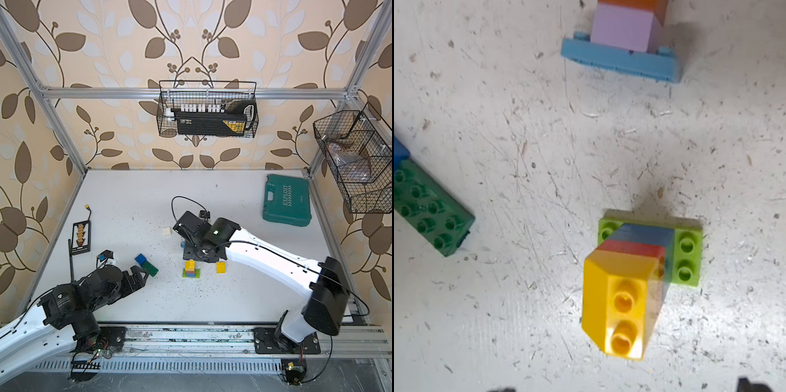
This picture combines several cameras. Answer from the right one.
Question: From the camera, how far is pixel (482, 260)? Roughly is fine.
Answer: About 11 in.

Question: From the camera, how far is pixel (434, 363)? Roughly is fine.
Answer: About 12 in.

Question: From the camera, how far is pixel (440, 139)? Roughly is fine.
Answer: About 11 in.

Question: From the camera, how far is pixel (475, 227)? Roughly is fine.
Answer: About 11 in.

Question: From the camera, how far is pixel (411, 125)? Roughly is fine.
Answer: About 12 in.

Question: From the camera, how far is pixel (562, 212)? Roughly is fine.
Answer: About 11 in.

